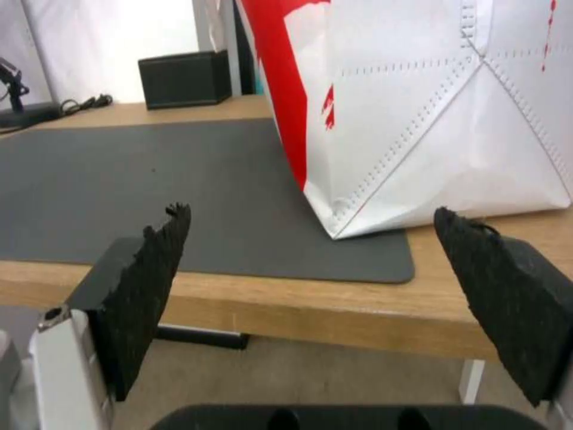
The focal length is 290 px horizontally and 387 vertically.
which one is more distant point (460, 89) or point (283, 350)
point (283, 350)
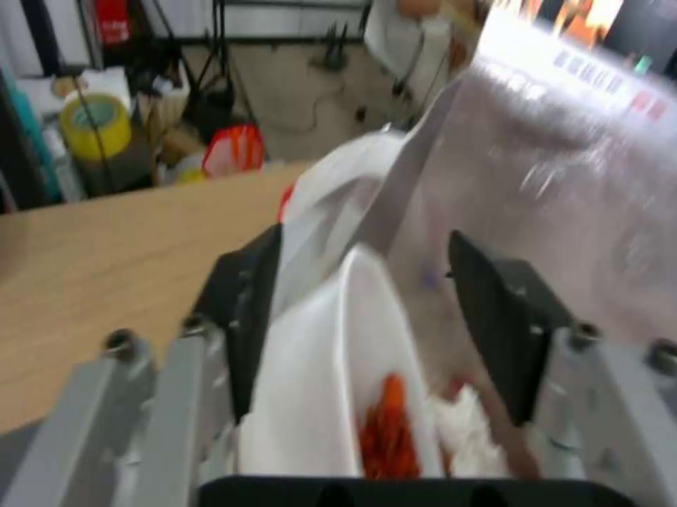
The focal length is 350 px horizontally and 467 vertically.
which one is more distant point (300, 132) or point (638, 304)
point (300, 132)
